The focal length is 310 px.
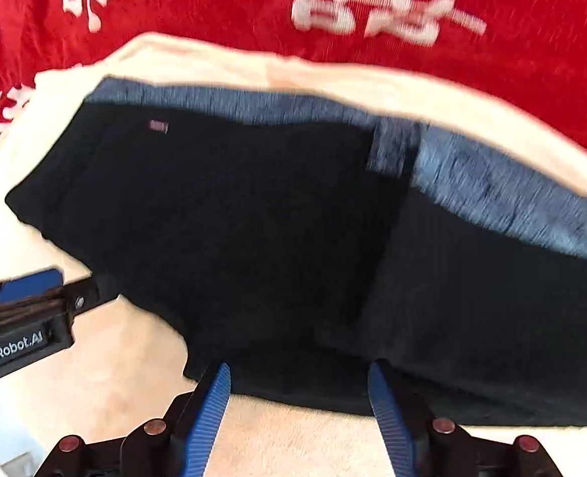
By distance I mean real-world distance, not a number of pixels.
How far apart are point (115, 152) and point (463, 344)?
32.6 centimetres

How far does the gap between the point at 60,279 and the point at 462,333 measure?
28.8 centimetres

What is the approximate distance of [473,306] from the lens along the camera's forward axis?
6.38 inches

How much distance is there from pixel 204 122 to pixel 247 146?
2.09 inches

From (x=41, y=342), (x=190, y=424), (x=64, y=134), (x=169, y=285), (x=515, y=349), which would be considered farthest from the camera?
(x=64, y=134)

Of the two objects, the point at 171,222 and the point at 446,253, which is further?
the point at 171,222

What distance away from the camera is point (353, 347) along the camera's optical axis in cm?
16.7

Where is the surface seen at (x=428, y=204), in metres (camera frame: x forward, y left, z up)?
(0.186, -0.088, 0.024)

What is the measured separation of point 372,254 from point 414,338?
0.188 ft

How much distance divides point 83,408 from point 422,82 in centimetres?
43.4

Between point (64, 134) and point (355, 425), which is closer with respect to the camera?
point (355, 425)

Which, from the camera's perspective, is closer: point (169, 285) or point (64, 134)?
point (169, 285)

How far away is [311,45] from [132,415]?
14.71 inches

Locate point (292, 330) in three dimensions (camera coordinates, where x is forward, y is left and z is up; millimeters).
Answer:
(178, 0, -55)

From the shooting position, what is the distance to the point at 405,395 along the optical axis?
8.5 cm

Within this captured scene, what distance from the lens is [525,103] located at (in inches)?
8.03

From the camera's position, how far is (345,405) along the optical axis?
6.39 inches

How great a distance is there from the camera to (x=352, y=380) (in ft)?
0.532

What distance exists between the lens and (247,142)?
24.2 cm

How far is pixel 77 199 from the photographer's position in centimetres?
24.1

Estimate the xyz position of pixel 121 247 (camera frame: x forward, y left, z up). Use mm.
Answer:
(224, 141, -3)

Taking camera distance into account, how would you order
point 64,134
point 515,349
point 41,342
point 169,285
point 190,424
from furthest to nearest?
point 64,134, point 169,285, point 515,349, point 41,342, point 190,424

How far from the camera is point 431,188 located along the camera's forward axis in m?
0.187
